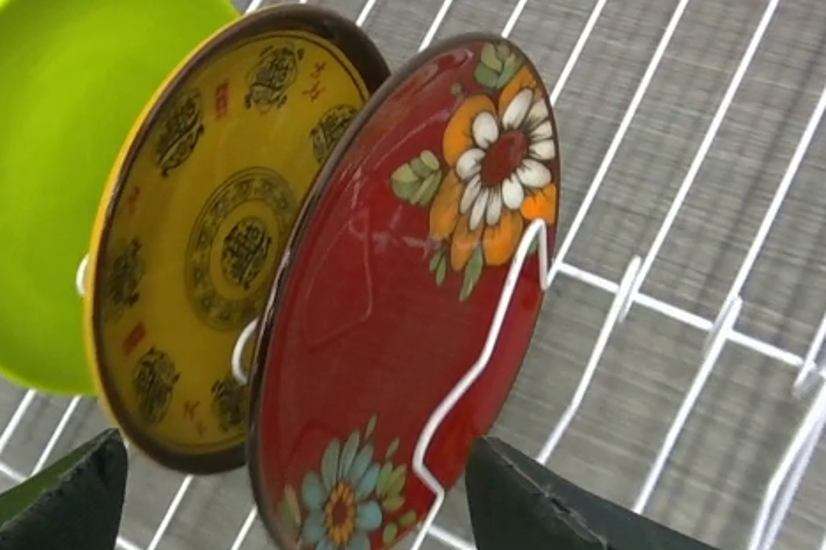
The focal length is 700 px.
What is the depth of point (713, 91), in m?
0.284
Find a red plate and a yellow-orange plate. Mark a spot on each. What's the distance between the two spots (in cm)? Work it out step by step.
Red plate: at (416, 213), depth ≈ 18.9 cm
Yellow-orange plate: at (220, 161), depth ≈ 20.2 cm
Gap across the image ≈ 5.8 cm
Depth gap = 20.2 - 18.9 = 1.3 cm
Distance = √(gap across the image² + depth gap²) = √(5.8² + 1.3²) = 5.9 cm
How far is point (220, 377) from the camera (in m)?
0.230
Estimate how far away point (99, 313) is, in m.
0.173
